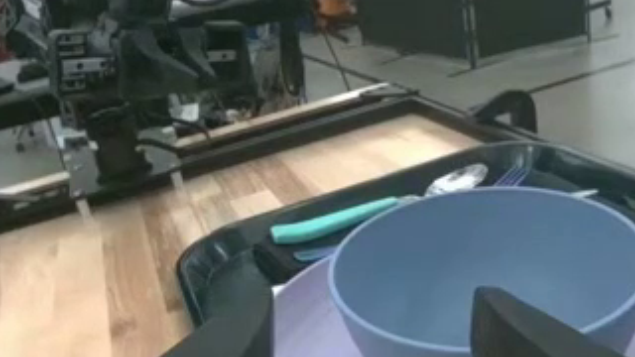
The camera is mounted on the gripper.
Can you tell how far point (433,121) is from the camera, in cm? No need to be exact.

Depth: 75 centimetres.

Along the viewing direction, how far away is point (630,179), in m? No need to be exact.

Somewhere near 0.48 metres.

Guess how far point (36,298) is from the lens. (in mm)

Roughly 526 millimetres.

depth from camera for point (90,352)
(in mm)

Point (90,352) sits about 438 millimetres away.

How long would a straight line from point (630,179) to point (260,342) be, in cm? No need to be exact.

Straight line: 46 centimetres.

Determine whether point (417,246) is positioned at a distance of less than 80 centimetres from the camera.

yes

